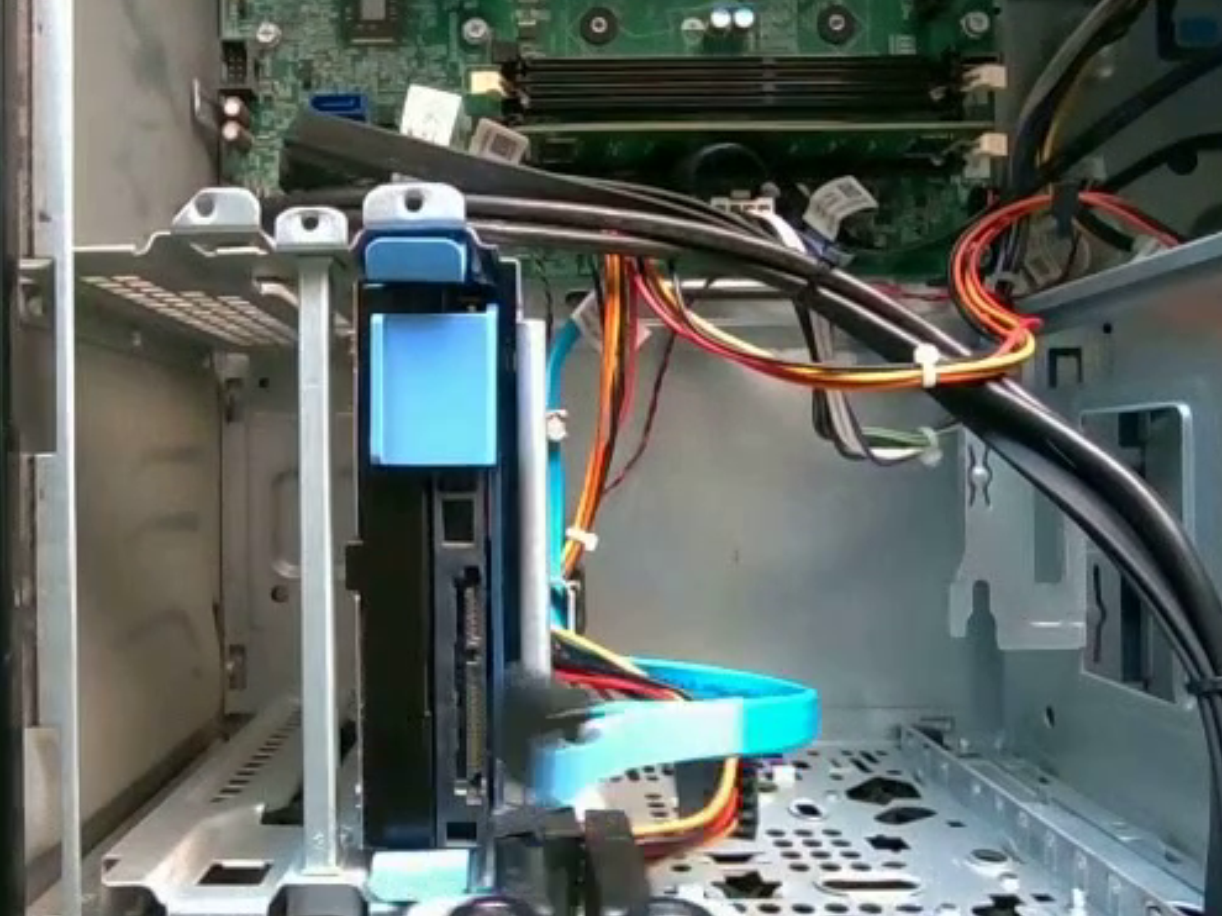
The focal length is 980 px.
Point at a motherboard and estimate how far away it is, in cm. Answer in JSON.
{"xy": [689, 25], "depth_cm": 30.6}
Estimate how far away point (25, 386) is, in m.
0.158
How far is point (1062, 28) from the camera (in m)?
0.313
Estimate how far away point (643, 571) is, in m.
0.324
